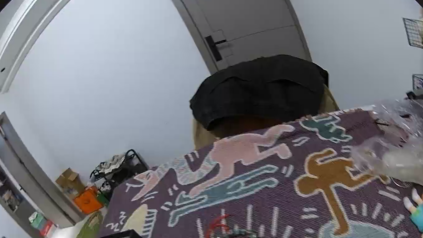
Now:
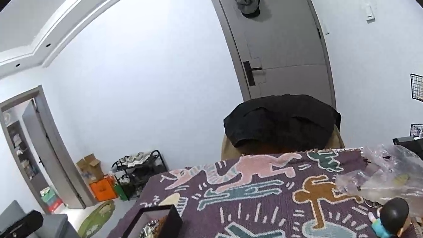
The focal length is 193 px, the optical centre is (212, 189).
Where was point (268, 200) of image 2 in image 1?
[261, 199]
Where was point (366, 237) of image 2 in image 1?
[407, 236]
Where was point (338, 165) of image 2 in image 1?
[343, 132]
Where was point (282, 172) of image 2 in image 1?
[272, 153]
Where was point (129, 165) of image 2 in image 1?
[106, 172]
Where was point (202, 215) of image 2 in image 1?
[176, 234]
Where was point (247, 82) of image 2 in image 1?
[213, 58]
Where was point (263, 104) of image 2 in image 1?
[233, 73]
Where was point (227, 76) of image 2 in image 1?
[190, 55]
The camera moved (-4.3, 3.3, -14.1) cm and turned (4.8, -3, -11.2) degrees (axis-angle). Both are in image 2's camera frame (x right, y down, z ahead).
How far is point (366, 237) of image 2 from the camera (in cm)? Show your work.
Match in image 1: (407, 236)
Lens distortion: too large to triangulate
Estimated depth ≈ 26.9 cm
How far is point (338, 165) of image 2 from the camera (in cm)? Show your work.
Match in image 1: (343, 132)
Lens distortion: too large to triangulate
Estimated depth ≈ 47.5 cm
